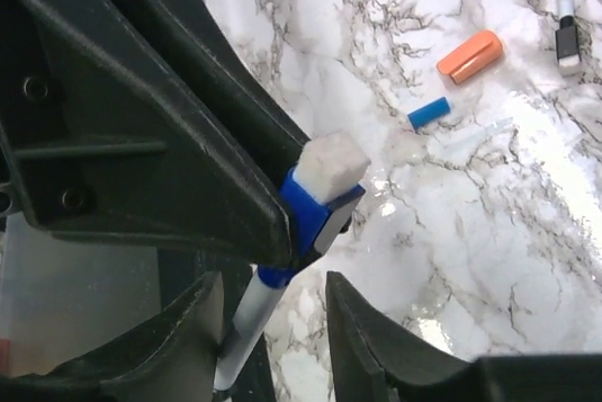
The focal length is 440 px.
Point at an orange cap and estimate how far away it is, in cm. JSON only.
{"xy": [483, 47], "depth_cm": 31.6}
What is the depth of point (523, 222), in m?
0.284
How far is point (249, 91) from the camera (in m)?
0.100
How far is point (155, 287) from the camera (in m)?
0.478
